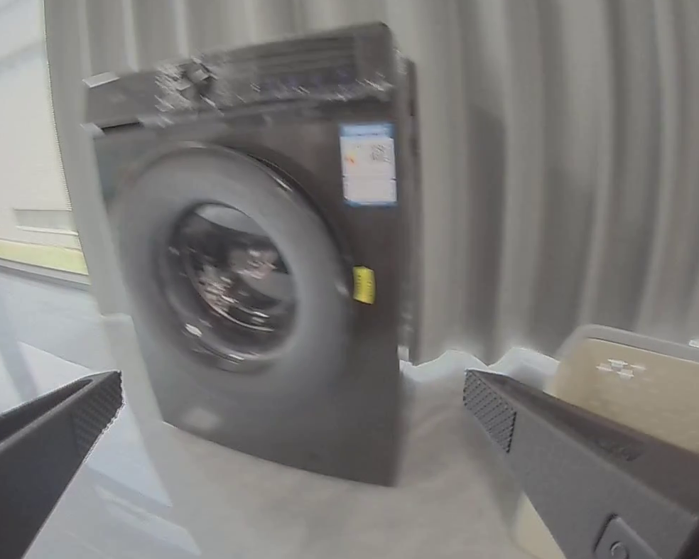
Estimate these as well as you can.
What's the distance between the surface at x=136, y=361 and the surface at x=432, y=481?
Approximately 96 cm.
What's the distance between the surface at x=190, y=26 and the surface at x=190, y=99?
Approximately 56 cm.
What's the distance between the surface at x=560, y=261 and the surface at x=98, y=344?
Approximately 152 cm.
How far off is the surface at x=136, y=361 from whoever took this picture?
114 cm from the camera.
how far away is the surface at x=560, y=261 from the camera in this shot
Approximately 93 cm.
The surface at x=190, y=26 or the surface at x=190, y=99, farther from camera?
the surface at x=190, y=26
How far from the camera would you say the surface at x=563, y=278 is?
About 94 cm.
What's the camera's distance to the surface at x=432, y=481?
Close to 77 cm.
